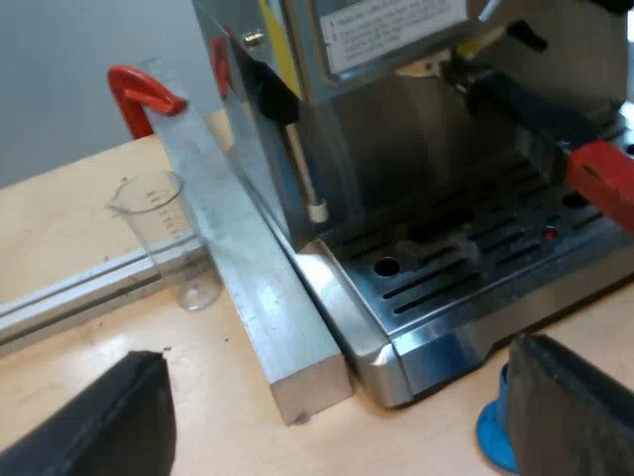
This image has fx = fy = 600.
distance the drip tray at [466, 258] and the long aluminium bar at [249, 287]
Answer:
15.7 centimeters.
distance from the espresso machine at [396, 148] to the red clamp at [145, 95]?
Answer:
35.6 centimeters.
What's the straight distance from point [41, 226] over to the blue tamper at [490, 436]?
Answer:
49.4 centimeters.
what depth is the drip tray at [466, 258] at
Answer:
41.5 centimeters.
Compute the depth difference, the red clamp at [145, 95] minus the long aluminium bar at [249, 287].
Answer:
23.2 centimeters.
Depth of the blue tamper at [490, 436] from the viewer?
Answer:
36.0 centimeters.
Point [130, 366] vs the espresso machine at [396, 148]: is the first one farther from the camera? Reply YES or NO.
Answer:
NO.
